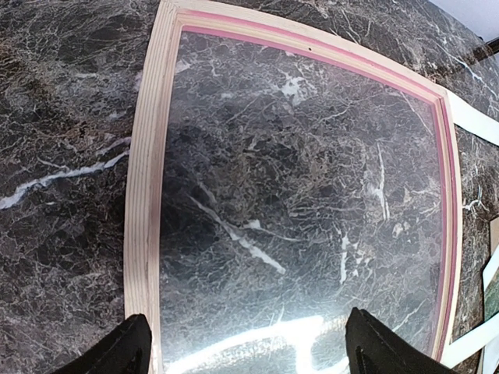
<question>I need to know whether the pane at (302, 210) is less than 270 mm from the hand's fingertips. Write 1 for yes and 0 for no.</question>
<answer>1</answer>
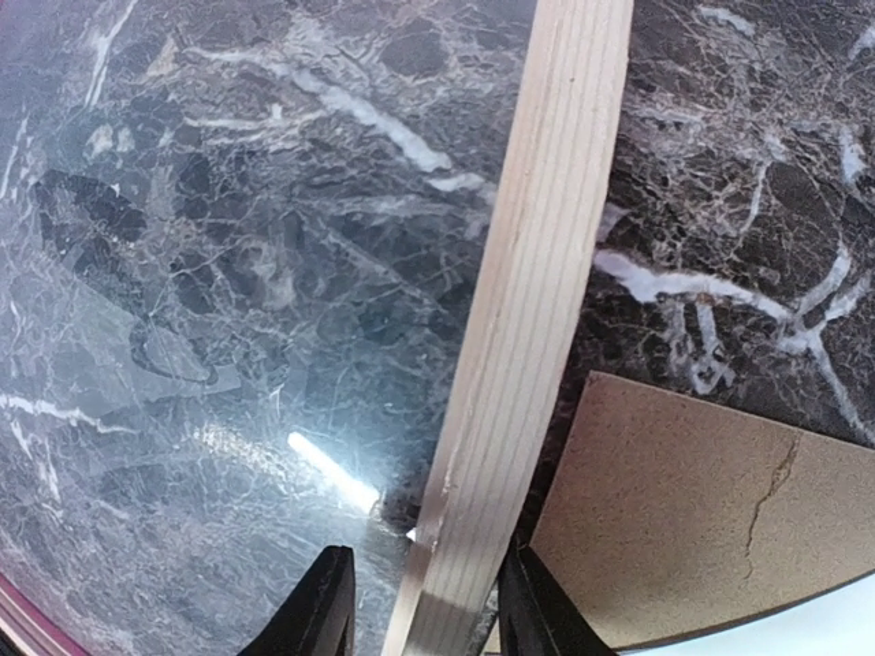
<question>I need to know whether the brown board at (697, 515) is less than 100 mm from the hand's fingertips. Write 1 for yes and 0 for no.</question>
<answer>1</answer>
